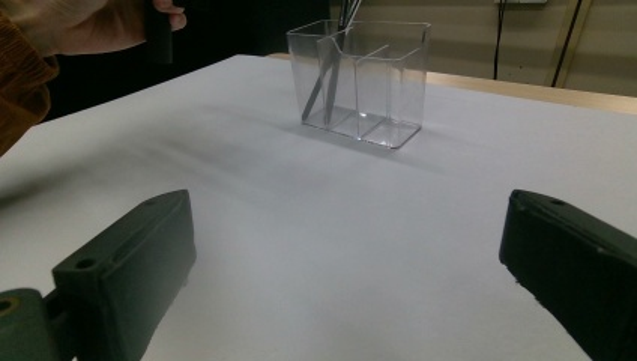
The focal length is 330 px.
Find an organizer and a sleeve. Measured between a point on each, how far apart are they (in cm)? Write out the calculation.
Organizer: at (359, 65), depth ≈ 28.4 cm
Sleeve: at (27, 71), depth ≈ 27.1 cm
Gap in the image plane ≈ 27.9 cm
Depth gap = 28.4 − 27.1 = 1.3 cm
Total distance = √(gap in the image plane² + depth gap²) = √(27.9² + 1.3²) = 27.9 cm
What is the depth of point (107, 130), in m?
0.434
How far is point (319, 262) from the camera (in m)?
0.211
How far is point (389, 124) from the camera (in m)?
0.298
